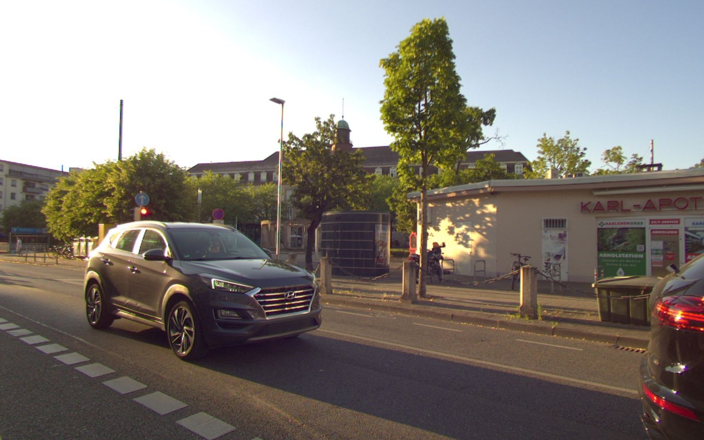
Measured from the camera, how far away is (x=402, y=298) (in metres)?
11.3

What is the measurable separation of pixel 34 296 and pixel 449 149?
11.0 m

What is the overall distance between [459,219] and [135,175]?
21.2m

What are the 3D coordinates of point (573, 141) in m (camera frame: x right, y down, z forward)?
(16.30, -5.66, 32.78)

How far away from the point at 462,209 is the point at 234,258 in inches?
625

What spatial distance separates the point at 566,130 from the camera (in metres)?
33.3

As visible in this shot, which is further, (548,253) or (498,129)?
(498,129)

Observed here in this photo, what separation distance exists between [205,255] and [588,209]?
15.4 metres

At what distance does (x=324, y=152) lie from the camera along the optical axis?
21849 millimetres

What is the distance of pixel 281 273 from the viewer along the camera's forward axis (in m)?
5.31

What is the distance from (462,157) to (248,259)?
7372mm

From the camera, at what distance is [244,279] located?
500cm

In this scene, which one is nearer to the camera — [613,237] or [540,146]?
[613,237]

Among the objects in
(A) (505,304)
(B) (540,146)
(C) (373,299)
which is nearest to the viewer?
(A) (505,304)

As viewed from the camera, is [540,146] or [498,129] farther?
[540,146]

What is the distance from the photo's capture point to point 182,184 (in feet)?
104

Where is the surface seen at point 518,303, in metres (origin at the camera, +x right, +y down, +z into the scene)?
(4.04, 1.99, 10.76)

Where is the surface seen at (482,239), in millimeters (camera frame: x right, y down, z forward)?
(5675, 826, 19167)

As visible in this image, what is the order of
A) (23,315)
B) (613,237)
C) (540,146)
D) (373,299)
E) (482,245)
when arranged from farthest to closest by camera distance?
(540,146), (482,245), (613,237), (373,299), (23,315)

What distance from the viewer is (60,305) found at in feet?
29.3

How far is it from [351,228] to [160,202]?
15.3m

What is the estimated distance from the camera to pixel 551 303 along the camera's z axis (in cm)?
1076

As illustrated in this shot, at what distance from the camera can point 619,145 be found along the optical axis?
132 ft
